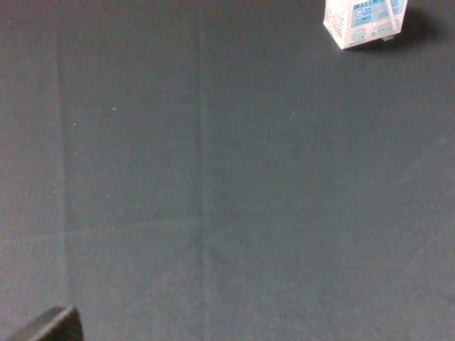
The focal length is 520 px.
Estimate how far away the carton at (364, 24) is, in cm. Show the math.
Real span ≈ 7.3 cm
Edge pixels: (323, 24), (402, 24)
Span in pixels = 402 - 323 = 79 px
Depth = focal length * real span / span in pixels = 520 * 7.3 / 79 = 48.1 cm
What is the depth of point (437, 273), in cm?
38.2
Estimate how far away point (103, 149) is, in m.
0.444
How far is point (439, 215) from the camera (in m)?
0.407
